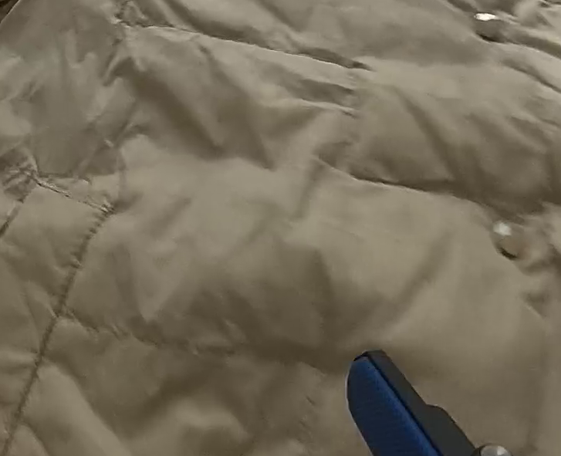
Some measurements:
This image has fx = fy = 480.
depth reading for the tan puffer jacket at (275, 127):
17.0 cm
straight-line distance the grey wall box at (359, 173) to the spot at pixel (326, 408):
not in the image
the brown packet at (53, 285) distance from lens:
brown packet not visible
